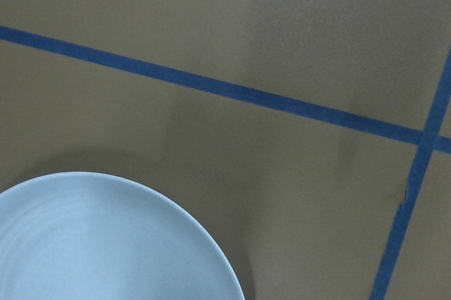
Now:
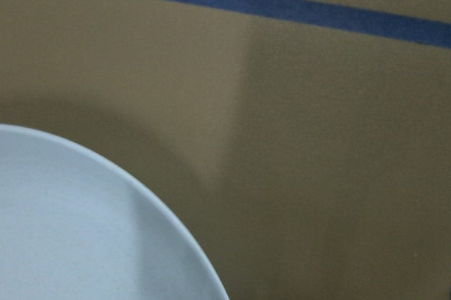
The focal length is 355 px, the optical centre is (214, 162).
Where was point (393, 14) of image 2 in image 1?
[347, 111]
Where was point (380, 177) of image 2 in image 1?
[335, 211]
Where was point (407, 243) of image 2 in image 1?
[349, 253]
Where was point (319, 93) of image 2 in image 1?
[299, 158]
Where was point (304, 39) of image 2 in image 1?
[291, 123]
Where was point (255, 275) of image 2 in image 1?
[254, 270]
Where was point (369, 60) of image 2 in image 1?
[331, 139]
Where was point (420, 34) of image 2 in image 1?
[363, 125]
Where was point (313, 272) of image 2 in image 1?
[290, 269]
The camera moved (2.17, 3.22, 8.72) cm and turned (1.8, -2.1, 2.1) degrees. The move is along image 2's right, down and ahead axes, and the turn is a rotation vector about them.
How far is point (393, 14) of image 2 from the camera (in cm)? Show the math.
In image 1: (347, 111)
Lens distortion: small
Corrected for the turn = (347, 111) rotated by (-1.8, 2.1, -2.1) degrees = (360, 117)
Parallax in y = 117 - 14 = 103 px
Pixels from centre = 117 - 162 = -45 px
Depth = (focal length * move down - pixels from centre * move ahead) / parallax = (355 * 3.22 - (-45) * 8.72) / 103 = (1143.1 - (-392.4)) / 103 = 1535.5 / 103 = 14.9 cm
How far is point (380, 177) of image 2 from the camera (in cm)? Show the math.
In image 1: (335, 211)
Lens distortion: small
Corrected for the turn = (335, 211) rotated by (-1.8, 2.1, -2.1) degrees = (352, 218)
Parallax in y = 218 - 177 = 41 px
Pixels from centre = 218 - 162 = 56 px
Depth = (focal length * move down - pixels from centre * move ahead) / parallax = (355 * 3.22 - 56 * 8.72) / 41 = (1143.1 - 488.32) / 41 = 654.78 / 41 = 16.0 cm
